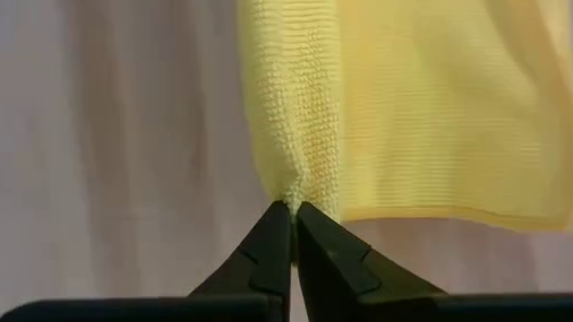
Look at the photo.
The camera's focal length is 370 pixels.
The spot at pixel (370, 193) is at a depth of 0.160 m.
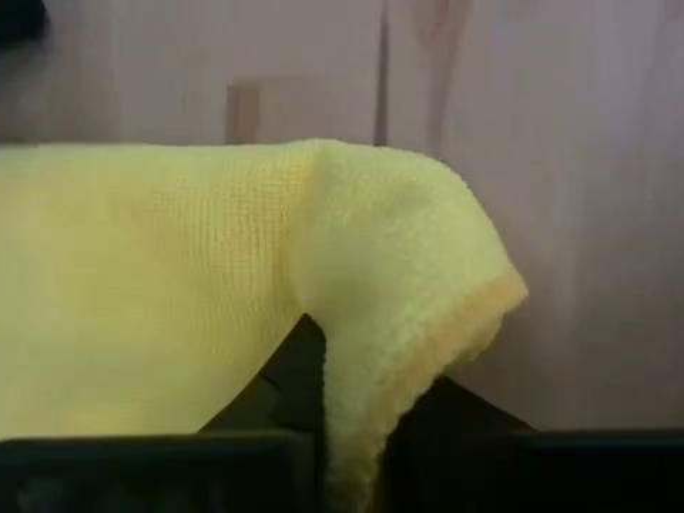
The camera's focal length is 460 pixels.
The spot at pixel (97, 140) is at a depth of 0.147 m.
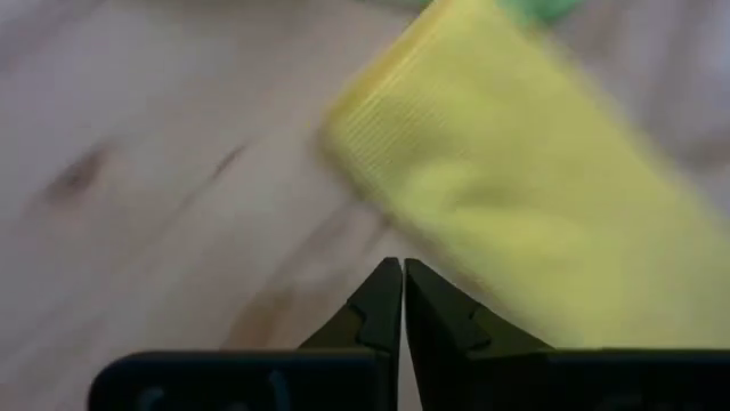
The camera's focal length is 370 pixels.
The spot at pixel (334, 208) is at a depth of 0.130 m.
